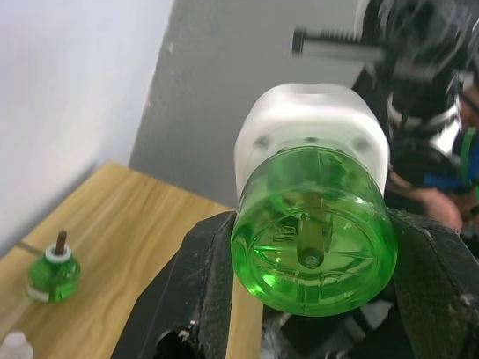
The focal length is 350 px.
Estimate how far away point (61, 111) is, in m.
0.375
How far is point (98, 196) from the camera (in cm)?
47.8
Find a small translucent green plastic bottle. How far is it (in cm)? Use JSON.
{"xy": [313, 245], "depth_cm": 8.7}
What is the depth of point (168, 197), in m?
0.546
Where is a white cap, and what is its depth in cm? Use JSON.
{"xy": [16, 351], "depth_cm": 26.8}
